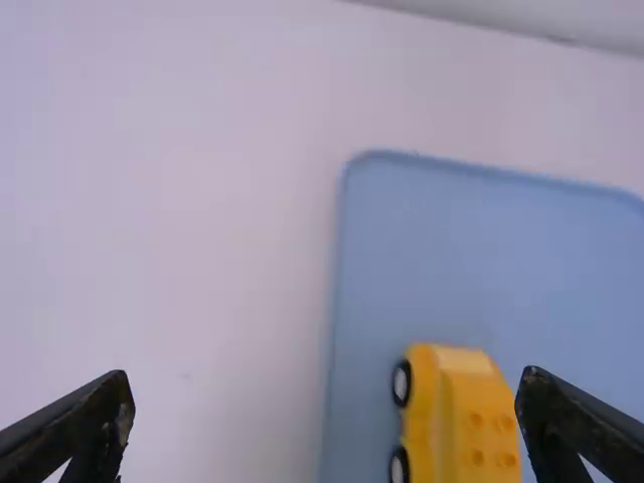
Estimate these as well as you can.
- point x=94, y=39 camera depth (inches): 12.4
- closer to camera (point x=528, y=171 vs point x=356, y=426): point x=356, y=426
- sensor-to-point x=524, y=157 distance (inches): 13.2
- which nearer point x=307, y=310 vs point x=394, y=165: point x=307, y=310
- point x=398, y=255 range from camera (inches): 11.1
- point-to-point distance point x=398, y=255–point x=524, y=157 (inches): 6.0
